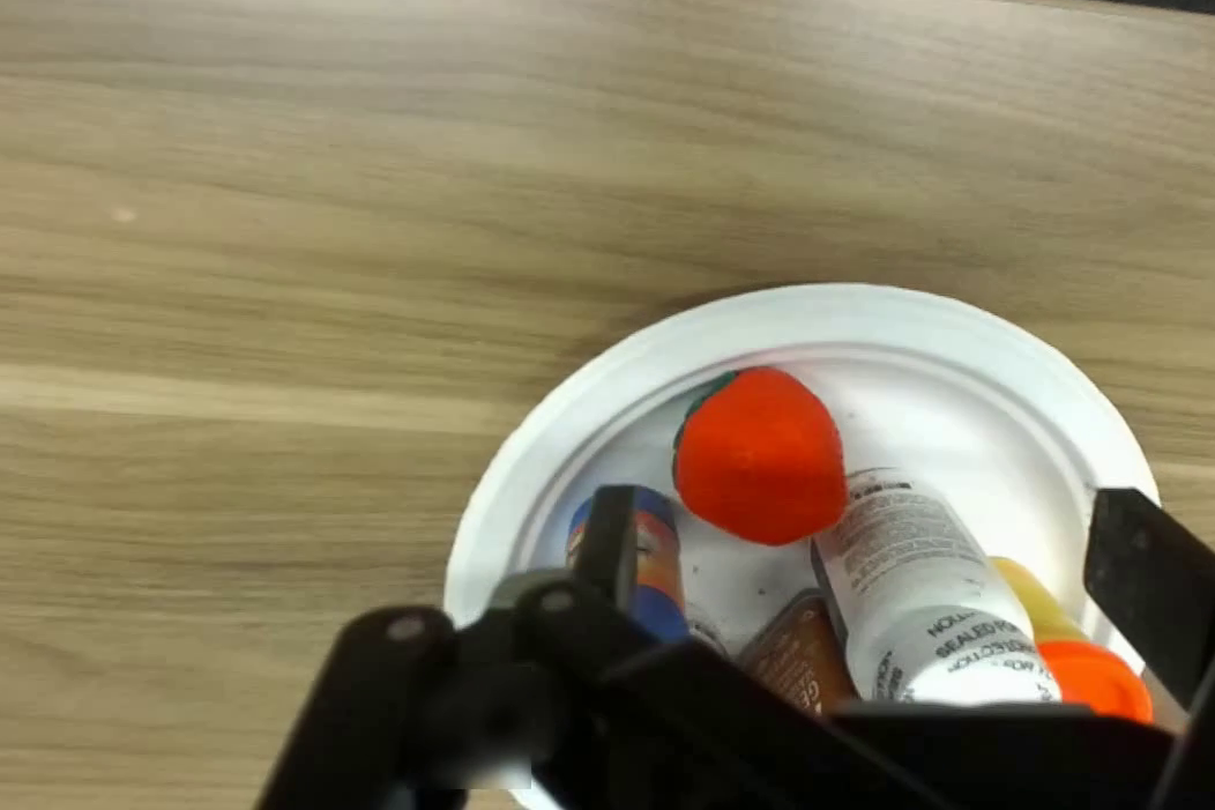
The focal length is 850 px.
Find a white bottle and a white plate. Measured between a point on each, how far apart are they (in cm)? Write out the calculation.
White bottle: at (940, 649), depth: about 19.0 cm
White plate: at (966, 407), depth: about 24.4 cm
Gap in the image plane: about 5.8 cm
Depth gap = 24.4 - 19.0 = 5.4 cm
Straight-line distance = sqrt(gap in the image plane^2 + depth gap^2) = sqrt(5.8^2 + 5.4^2) = 7.9 cm
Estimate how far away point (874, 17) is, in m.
0.212
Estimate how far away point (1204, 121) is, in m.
0.228
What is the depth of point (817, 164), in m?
0.224
